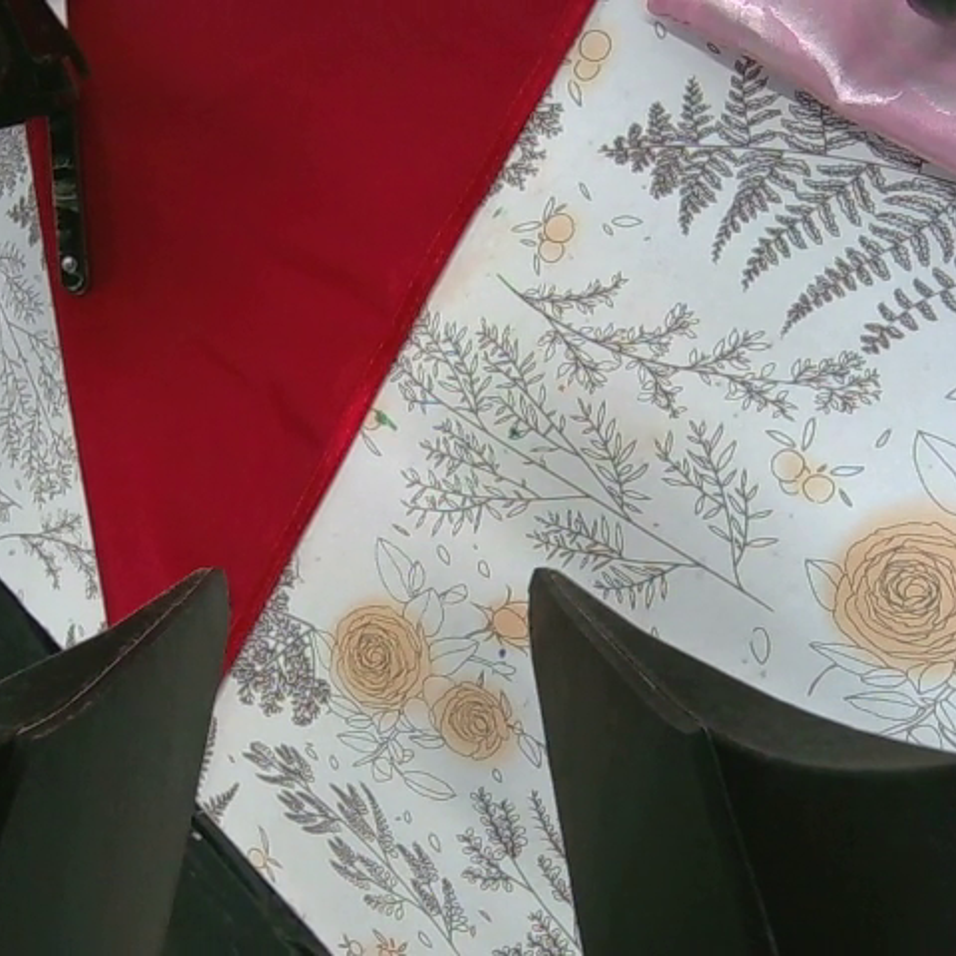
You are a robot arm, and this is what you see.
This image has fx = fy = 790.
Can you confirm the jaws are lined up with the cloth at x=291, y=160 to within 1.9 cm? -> no
